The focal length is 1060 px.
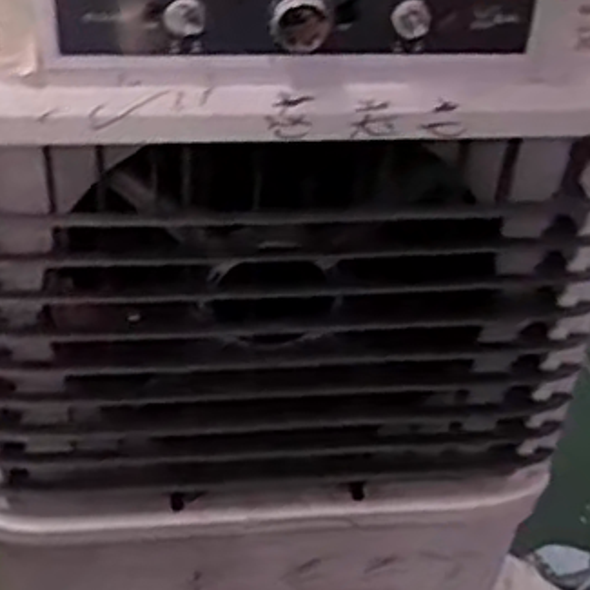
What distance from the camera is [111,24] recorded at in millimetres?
816

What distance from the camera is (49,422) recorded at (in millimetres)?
1136

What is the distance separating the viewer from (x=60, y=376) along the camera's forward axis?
43.58 inches

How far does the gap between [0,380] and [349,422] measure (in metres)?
0.39

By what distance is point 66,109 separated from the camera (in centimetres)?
84.4

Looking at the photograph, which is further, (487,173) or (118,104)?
(487,173)

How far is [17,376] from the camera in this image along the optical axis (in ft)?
3.58

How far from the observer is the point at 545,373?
1183mm

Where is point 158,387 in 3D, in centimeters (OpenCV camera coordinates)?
(-15.0, 10.2, 117.1)

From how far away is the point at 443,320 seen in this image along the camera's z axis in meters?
1.13

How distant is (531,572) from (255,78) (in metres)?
1.51

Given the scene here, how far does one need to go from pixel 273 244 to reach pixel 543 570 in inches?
52.34

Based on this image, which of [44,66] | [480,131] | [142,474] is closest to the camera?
[44,66]

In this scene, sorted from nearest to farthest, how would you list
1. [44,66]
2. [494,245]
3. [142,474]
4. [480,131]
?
[44,66]
[480,131]
[494,245]
[142,474]

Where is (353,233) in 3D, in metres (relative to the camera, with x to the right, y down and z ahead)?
(0.057, -0.061, 1.039)

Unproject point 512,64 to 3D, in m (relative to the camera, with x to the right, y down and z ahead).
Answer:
(0.185, -0.195, 0.894)

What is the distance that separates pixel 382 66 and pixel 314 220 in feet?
0.66

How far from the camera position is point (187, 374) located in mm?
1140

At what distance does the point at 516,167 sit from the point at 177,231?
0.34 meters

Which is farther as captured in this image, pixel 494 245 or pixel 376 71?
pixel 494 245

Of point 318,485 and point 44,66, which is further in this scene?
point 318,485

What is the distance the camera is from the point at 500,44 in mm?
877

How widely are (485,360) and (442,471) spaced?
7.15 inches
